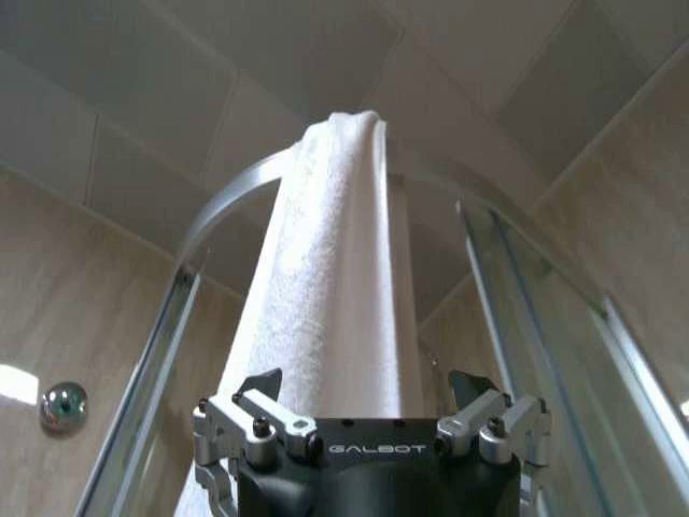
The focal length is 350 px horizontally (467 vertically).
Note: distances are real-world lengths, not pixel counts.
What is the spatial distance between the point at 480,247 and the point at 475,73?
0.424 m

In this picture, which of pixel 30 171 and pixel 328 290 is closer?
pixel 328 290

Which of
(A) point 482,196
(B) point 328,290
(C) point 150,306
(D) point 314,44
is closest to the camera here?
(B) point 328,290

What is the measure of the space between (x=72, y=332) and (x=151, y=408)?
0.575 meters

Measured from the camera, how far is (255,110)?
35.62 inches

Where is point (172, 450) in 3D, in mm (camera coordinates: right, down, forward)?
(-453, 346, 881)

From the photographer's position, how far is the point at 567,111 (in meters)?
0.878

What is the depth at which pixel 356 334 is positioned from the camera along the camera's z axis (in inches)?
11.32

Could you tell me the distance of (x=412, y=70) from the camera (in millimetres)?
843

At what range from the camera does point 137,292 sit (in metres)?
1.051

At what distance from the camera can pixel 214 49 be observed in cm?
83.0

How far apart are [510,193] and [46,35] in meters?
1.222

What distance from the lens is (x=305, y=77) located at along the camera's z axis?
0.859 metres

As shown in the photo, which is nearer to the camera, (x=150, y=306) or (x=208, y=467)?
(x=208, y=467)

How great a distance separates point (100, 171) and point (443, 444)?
1195 mm

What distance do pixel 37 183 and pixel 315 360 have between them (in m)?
1.221

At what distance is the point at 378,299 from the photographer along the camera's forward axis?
31.4 centimetres

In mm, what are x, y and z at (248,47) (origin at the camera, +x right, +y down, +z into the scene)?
(-246, -394, 828)

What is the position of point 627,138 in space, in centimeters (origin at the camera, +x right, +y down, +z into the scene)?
(66.2, -23.5, 84.1)

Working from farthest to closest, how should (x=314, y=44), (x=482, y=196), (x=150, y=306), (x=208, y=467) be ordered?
(x=150, y=306) → (x=314, y=44) → (x=482, y=196) → (x=208, y=467)

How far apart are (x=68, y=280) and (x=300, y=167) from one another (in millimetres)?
883

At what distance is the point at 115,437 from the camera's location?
51.7cm

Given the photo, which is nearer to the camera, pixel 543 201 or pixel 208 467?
pixel 208 467
